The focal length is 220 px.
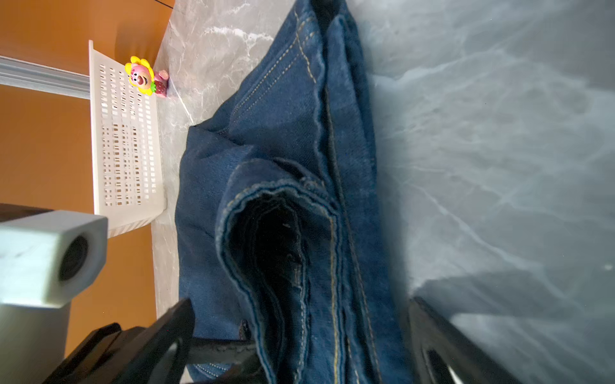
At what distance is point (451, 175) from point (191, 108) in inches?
13.06

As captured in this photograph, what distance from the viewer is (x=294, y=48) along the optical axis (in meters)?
0.109

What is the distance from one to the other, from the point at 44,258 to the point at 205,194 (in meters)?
0.091

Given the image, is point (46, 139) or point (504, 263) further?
point (46, 139)

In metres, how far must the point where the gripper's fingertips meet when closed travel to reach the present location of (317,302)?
0.017

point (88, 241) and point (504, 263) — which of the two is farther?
point (88, 241)

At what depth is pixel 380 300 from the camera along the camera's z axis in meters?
0.092

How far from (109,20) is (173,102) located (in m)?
0.226

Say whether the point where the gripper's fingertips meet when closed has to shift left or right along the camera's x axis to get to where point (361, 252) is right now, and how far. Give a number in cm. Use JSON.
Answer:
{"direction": "right", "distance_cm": 2.7}

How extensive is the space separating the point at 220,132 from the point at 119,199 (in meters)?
0.298

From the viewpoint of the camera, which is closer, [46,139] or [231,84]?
[231,84]

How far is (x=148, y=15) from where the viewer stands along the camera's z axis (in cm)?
42.2

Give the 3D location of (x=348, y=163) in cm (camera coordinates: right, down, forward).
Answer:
(2.1, -0.9, 9.4)

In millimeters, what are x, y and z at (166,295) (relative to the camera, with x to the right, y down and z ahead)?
(-289, 225, 469)

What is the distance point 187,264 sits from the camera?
211 mm

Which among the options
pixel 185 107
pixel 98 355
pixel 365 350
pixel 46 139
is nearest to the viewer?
pixel 365 350

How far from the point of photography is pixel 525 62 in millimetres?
70

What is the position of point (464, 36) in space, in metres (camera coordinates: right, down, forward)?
(0.062, -0.053, 0.082)

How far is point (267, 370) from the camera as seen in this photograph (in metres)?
0.108

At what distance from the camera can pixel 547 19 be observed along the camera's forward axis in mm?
67

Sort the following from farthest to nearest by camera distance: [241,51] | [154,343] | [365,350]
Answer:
[241,51], [365,350], [154,343]

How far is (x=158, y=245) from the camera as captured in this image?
1.708 feet

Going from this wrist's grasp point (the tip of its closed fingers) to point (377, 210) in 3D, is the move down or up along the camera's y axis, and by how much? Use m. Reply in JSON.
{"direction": "up", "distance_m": 0.040}

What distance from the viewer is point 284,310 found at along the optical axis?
0.411 ft

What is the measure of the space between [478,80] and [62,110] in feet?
2.715

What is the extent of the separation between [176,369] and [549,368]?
0.417 feet

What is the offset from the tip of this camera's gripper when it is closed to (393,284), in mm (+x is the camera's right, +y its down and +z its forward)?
(46, -6, 9)
